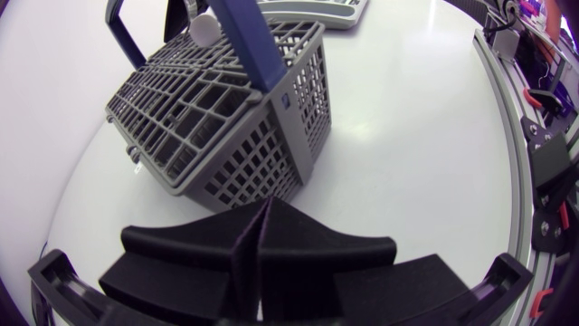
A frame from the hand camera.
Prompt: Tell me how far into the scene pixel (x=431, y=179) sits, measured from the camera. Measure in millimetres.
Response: about 160 mm

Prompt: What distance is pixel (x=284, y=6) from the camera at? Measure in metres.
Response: about 0.414 m

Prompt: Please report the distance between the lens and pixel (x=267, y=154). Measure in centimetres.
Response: about 12.8 cm

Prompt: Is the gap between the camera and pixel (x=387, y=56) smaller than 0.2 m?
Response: no

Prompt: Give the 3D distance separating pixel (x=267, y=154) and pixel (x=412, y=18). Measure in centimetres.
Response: about 49.4 cm

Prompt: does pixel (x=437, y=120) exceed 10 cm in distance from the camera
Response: yes

